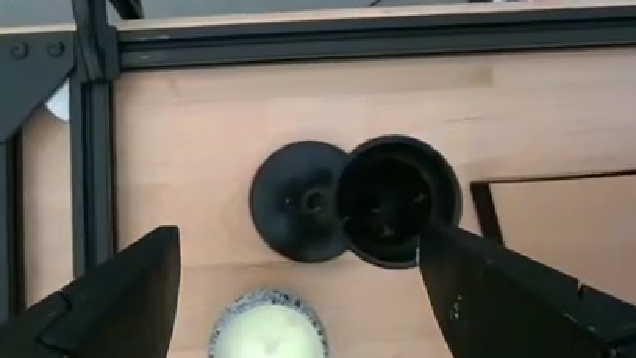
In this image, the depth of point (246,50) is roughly 27.1 cm.
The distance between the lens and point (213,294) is 28.2 cm.
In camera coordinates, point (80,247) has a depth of 25.8 cm.
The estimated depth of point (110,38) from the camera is 25.3 cm.
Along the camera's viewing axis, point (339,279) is 29.0 cm out.
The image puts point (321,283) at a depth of 28.9 cm.
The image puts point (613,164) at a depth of 30.9 cm.
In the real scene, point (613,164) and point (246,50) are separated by 21.7 cm, point to point.
